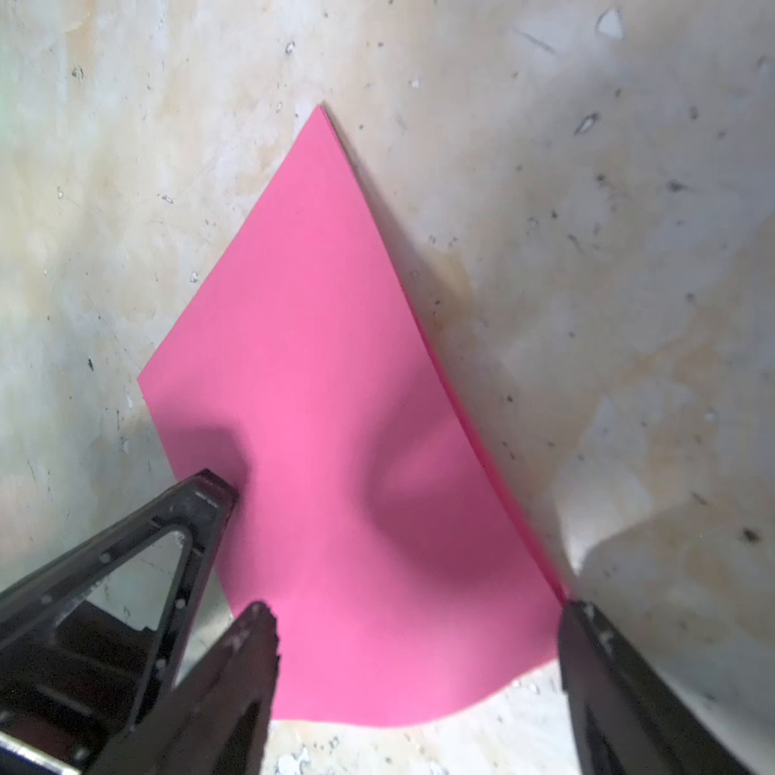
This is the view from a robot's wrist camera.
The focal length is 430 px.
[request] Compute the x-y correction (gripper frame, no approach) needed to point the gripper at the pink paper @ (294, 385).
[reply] 3.7 centimeters left, 2.3 centimeters up
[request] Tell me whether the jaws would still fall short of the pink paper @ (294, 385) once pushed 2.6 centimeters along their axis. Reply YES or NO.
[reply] YES
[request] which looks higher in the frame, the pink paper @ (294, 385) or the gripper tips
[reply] the pink paper @ (294, 385)
